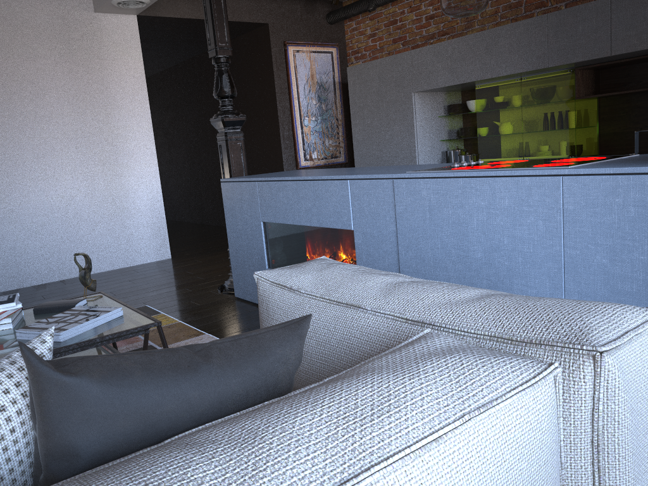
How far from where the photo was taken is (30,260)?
199 inches

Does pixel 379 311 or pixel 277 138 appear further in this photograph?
pixel 277 138

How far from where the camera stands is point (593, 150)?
4.69 meters

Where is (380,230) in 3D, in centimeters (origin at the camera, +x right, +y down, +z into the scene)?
(26, -8, 261)

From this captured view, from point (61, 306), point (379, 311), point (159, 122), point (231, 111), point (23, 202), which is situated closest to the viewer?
point (379, 311)

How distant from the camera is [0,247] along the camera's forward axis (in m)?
4.92

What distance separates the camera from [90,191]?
5325mm

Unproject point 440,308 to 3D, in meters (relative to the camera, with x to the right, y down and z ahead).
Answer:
(0.23, 0.12, 1.12)

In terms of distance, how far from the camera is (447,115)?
548 cm

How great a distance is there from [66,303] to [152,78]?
7678mm

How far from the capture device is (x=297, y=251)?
323 cm

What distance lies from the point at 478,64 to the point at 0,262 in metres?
4.46

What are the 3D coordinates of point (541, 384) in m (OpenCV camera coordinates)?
(0.31, 0.19, 0.79)

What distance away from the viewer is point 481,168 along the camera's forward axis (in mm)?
2261

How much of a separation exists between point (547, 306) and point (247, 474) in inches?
25.4

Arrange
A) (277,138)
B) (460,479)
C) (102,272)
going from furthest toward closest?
(277,138), (102,272), (460,479)

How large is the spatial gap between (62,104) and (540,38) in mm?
4125

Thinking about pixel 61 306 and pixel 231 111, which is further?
pixel 231 111

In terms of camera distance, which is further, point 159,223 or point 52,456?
point 159,223

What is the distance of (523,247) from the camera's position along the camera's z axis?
2.01 m

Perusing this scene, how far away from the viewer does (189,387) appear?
2.54 ft

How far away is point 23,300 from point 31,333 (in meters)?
2.89

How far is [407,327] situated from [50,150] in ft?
16.0
